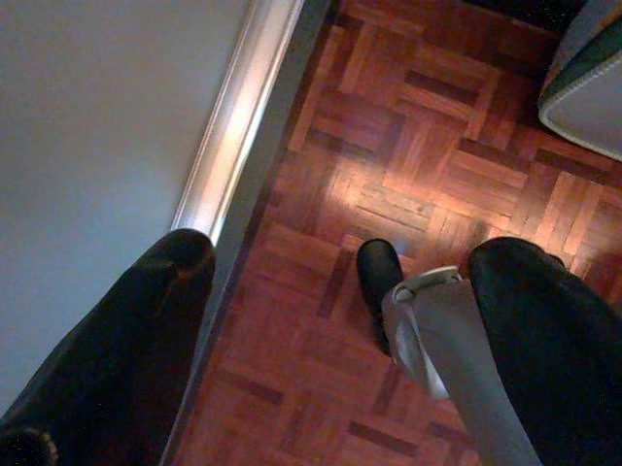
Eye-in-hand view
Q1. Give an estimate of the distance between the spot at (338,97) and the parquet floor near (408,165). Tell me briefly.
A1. ~161 mm

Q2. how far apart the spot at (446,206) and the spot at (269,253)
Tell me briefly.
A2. Somewhere around 303 mm.

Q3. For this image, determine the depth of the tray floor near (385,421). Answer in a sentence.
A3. I don't see the tray floor anywhere in the frame.

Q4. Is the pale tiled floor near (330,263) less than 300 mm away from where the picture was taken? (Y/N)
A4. I don't see the pale tiled floor anywhere in the frame.

